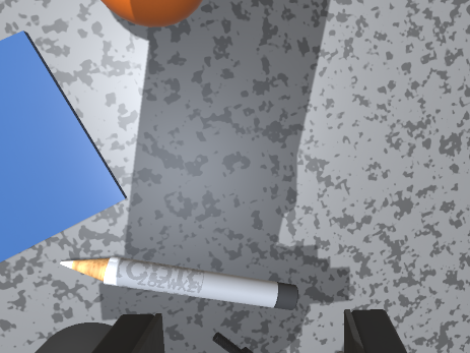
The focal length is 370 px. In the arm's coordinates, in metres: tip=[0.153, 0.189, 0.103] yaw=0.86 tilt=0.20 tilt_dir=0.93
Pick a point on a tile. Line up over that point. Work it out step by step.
Tile: at (21, 156)
Where the gripper would land: (231, 230)
Gap right in the image ≈ -0.106 m
Gap up in the image ≈ 0.049 m
Image right, in the arm's axes = (cos(yaw), sin(yaw)) = (cos(0.86), sin(0.86)) = (0.652, 0.758)
Image up, in the arm's axes = (-sin(yaw), cos(yaw)) = (-0.758, 0.652)
Move = gap right × image right + gap up × image up = -0.106 × (0.652, 0.758) + 0.049 × (-0.758, 0.652) = (-0.106, -0.048) m
Goal = tip + move = (0.153, 0.189) + (-0.106, -0.048) = (0.047, 0.141) m
Length of the move = √((-0.106)² + (-0.048)²) = 0.116 m
Already lined up (within 0.02 m)? 0.116 ≥ 0.02, so no
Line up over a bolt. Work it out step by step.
Bolt: at (228, 344)
Where the gripper would land: (231, 230)
Gap right in the image ≈ -0.004 m
Gap up in the image ≈ -0.069 m
Image right, in the arm's axes = (cos(yaw), sin(yaw)) = (cos(0.86), sin(0.86)) = (0.652, 0.758)
Image up, in the arm's axes = (-sin(yaw), cos(yaw)) = (-0.758, 0.652)
Move = gap right × image right + gap up × image up = -0.004 × (0.652, 0.758) + (-0.069) × (-0.758, 0.652) = (0.050, -0.048) m
Goal = tip + move = (0.153, 0.189) + (0.050, -0.048) = (0.203, 0.141) m
Length of the move = √(0.050² + (-0.048)²) = 0.069 m
Already lined up (within 0.02 m)? 0.069 ≥ 0.02, so no
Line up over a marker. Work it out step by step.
Marker: at (188, 282)
Where the gripper would land: (231, 230)
Gap right in the image ≈ -0.026 m
Gap up in the image ≈ -0.024 m
Image right, in the arm's axes = (cos(yaw), sin(yaw)) = (cos(0.86), sin(0.86)) = (0.652, 0.758)
Image up, in the arm's axes = (-sin(yaw), cos(yaw)) = (-0.758, 0.652)
Move = gap right × image right + gap up × image up = -0.026 × (0.652, 0.758) + (-0.024) × (-0.758, 0.652) = (0.001, -0.035) m
Goal = tip + move = (0.153, 0.189) + (0.001, -0.035) = (0.154, 0.154) m
Length of the move = √(0.001² + (-0.035)²) = 0.035 m
Already lined up (within 0.02 m)? 0.035 ≥ 0.02, so no
